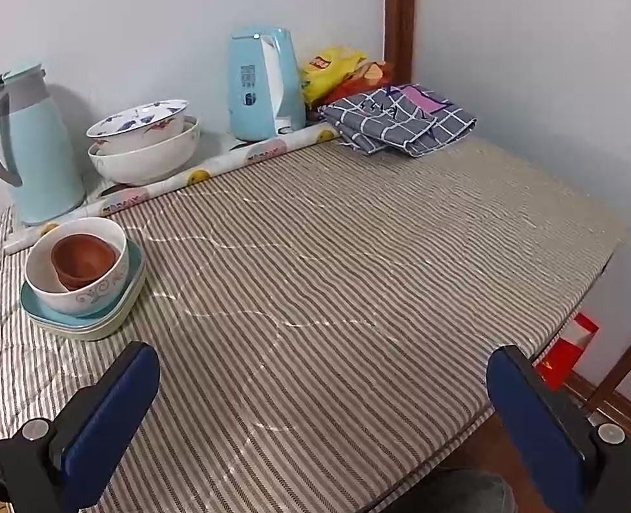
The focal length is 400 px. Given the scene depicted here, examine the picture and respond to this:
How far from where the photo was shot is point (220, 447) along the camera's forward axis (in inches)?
11.46

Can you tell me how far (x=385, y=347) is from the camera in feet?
1.21

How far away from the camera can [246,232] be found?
506 millimetres

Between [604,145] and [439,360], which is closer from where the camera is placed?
[439,360]

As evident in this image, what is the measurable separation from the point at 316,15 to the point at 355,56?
0.459 ft

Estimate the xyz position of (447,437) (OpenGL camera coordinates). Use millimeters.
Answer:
(109, -152, -295)

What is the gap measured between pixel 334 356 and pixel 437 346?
0.328 feet

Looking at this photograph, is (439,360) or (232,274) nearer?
(439,360)

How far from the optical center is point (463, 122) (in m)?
0.72

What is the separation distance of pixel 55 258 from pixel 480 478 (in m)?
0.57

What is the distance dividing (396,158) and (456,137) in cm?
15.8

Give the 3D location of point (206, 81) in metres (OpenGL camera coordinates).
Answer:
(-0.216, 0.342, -0.710)

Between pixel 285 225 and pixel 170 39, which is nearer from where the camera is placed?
pixel 285 225

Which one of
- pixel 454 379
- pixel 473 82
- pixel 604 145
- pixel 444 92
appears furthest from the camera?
pixel 444 92

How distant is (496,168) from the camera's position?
643 mm

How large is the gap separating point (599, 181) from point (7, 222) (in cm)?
113.0

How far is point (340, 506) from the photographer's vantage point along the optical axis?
25.5cm

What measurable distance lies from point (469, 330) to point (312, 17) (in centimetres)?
73.6

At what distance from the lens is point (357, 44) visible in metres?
0.87

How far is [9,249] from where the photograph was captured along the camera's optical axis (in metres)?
0.46

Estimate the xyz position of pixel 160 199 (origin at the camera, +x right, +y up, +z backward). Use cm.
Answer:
(-23.8, 8.5, -57.2)

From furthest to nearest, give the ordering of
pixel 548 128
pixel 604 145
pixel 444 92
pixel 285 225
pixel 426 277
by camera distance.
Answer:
pixel 444 92 → pixel 548 128 → pixel 604 145 → pixel 285 225 → pixel 426 277

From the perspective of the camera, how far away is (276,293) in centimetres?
42.6
